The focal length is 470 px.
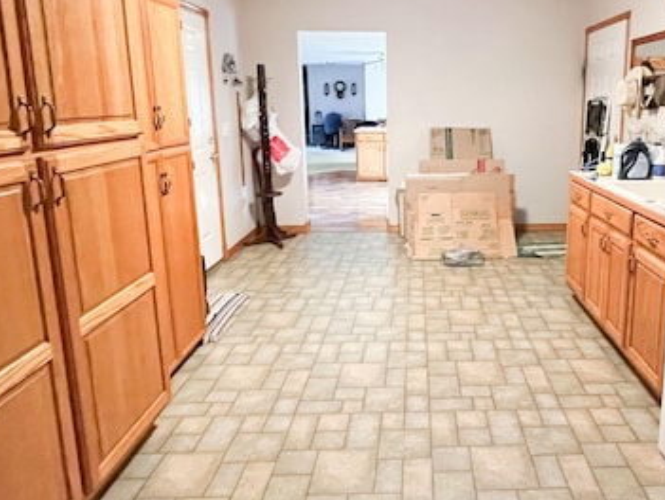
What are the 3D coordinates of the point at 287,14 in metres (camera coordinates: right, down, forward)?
(-0.42, -2.35, 4.56)

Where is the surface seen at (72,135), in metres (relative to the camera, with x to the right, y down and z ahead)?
(-0.76, -0.37, 1.60)

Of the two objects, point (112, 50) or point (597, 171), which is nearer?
point (112, 50)

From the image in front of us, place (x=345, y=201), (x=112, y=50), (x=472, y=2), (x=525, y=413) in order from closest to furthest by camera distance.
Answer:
1. (x=112, y=50)
2. (x=525, y=413)
3. (x=472, y=2)
4. (x=345, y=201)

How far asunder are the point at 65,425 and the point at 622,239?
239cm

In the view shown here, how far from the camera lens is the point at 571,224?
9.86 feet

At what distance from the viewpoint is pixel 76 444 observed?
5.93 feet

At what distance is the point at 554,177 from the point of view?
4.54m

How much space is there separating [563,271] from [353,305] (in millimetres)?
1744

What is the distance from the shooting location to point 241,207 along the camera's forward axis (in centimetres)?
488

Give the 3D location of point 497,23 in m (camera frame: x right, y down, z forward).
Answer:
(1.64, -2.26, 4.18)

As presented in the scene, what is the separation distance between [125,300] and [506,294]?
7.98 feet

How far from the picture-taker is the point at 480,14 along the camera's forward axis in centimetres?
419

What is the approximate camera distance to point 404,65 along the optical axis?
447 centimetres

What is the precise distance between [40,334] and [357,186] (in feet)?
20.1

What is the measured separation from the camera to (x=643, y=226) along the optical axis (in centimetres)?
198

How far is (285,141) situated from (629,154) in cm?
322

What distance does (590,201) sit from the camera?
2.64m

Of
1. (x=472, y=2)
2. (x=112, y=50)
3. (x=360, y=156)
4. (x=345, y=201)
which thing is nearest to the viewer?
(x=112, y=50)

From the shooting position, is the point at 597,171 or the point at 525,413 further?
the point at 597,171

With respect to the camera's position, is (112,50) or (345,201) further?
(345,201)

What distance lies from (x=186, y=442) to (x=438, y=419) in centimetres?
106

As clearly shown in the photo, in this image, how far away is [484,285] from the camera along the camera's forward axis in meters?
3.52
